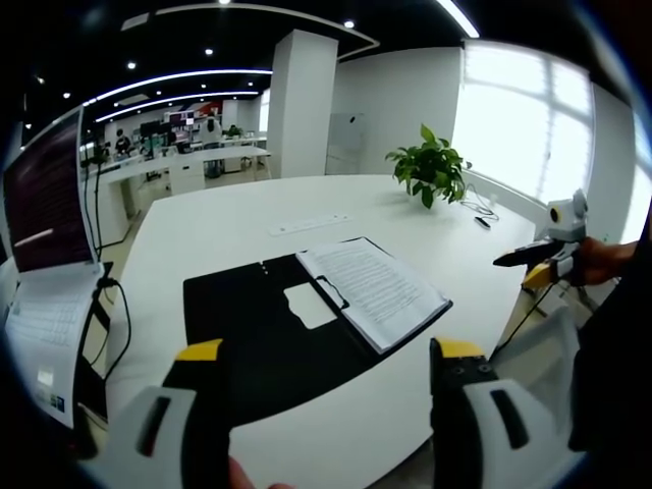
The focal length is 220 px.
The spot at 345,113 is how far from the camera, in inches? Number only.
123
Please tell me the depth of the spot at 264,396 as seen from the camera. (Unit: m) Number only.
0.22
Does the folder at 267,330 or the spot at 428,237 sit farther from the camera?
spot at 428,237
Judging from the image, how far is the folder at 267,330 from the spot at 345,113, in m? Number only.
3.67
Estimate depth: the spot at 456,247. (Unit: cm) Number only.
64
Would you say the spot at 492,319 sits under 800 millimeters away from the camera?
Yes.
